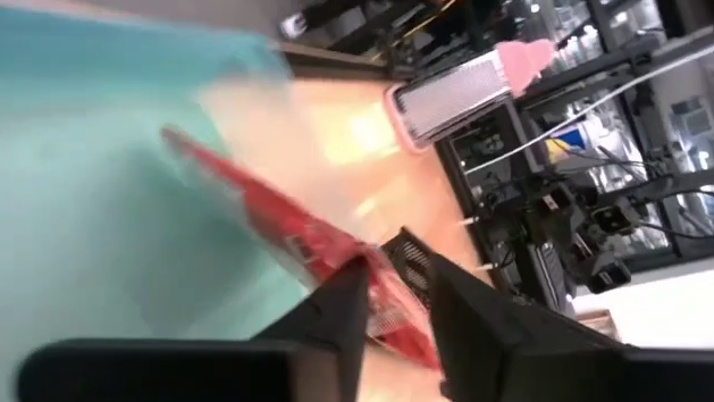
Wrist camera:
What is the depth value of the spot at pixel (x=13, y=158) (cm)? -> 15.5 centimetres
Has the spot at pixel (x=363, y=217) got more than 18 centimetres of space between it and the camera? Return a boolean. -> True
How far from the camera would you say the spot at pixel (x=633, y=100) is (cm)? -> 114.2 centimetres
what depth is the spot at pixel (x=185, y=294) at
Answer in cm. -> 19.8 centimetres
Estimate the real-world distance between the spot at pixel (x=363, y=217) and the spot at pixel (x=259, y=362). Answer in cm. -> 37.2 centimetres
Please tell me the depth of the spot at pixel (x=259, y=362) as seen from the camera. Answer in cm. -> 3.5 centimetres
